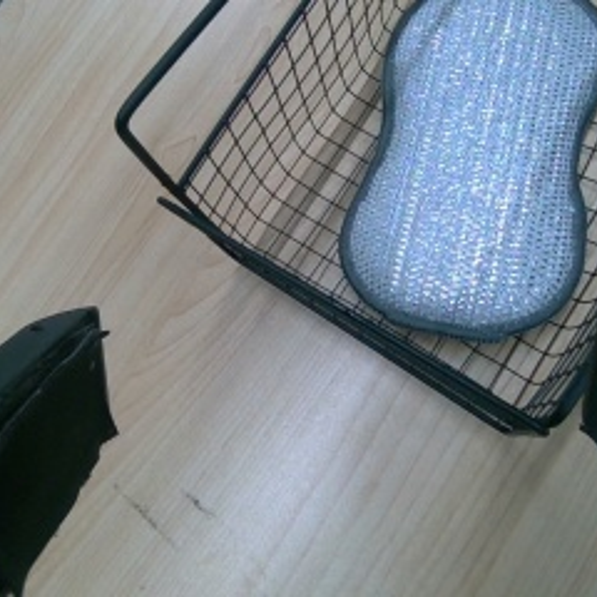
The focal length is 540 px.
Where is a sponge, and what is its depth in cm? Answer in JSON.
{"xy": [481, 175], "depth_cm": 22.3}
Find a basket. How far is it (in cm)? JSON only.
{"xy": [309, 145], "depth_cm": 26.8}
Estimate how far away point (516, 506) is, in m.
0.211
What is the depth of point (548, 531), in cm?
20.6
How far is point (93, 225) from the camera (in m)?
0.293
